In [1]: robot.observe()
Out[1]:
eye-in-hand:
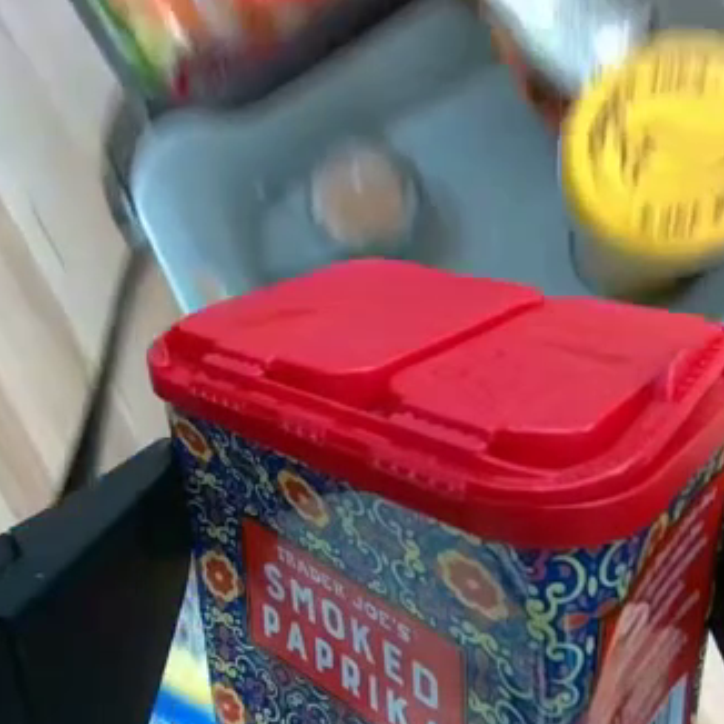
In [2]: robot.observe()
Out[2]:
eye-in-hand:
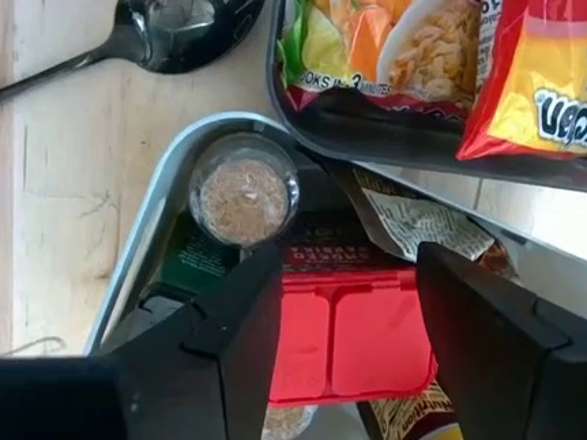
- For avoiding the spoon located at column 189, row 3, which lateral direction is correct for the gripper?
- Right
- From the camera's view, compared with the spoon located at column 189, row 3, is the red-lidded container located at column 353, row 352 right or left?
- Right
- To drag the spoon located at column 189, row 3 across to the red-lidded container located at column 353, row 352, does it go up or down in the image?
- Down
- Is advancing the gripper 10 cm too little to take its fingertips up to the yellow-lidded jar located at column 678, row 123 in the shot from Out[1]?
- No
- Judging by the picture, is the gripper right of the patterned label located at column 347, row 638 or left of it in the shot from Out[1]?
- Right
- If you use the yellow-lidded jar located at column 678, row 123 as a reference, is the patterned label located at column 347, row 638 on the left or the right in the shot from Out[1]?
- Left
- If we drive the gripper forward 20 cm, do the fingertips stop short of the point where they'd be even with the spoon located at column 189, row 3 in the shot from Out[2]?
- No
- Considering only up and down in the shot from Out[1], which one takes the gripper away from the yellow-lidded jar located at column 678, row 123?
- Down
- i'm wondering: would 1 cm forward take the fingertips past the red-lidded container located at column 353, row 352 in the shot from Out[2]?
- No
